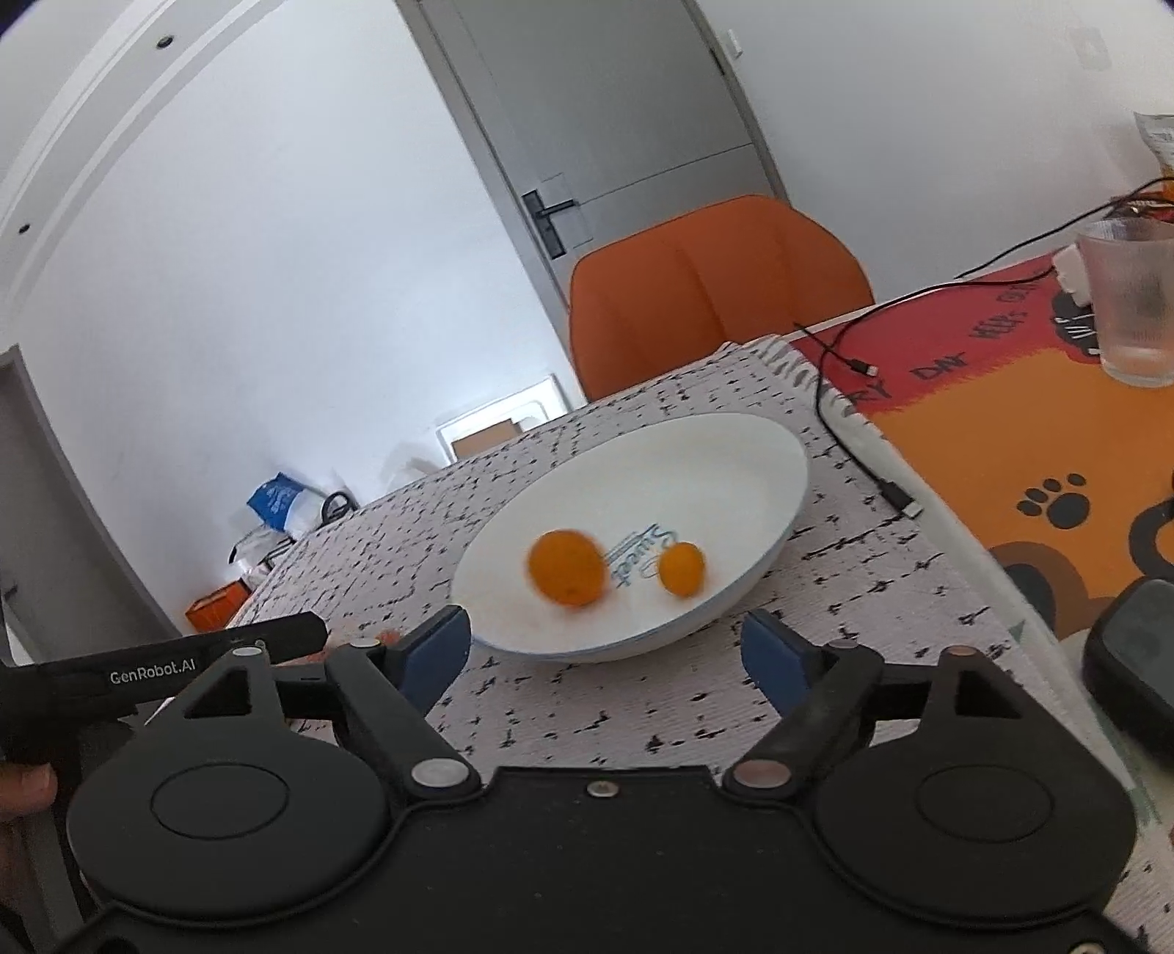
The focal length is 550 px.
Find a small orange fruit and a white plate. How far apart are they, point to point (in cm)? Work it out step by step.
Small orange fruit: pixel (569, 568), depth: about 26.8 cm
White plate: pixel (715, 481), depth: about 32.4 cm
Gap in the image plane: about 9.4 cm
Depth gap = 32.4 - 26.8 = 5.6 cm
Total distance = sqrt(gap in the image plane^2 + depth gap^2) = sqrt(9.4^2 + 5.6^2) = 10.9 cm
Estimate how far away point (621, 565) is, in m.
0.308
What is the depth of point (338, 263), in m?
1.631
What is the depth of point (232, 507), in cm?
202.0
